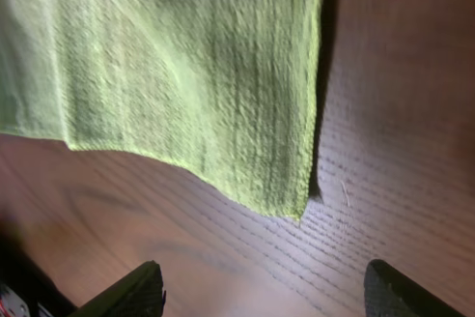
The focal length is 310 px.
how far r the fingers from the green cloth at [167, 78]
A rough figure will do.
12 centimeters.
